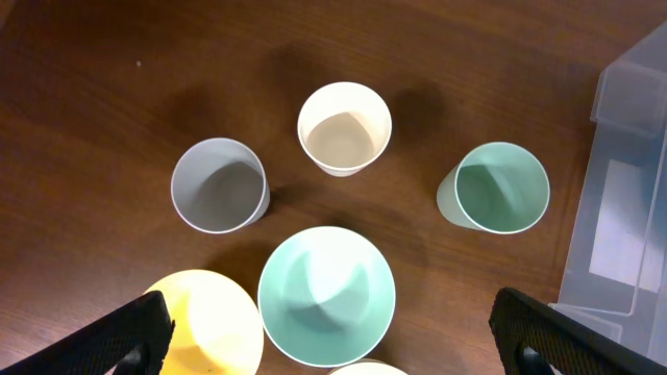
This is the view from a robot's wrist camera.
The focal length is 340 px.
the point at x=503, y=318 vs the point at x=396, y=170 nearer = point at x=503, y=318
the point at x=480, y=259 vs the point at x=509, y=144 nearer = point at x=509, y=144
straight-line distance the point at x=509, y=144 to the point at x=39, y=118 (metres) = 0.48
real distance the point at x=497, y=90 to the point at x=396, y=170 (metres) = 0.15
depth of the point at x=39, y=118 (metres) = 0.37
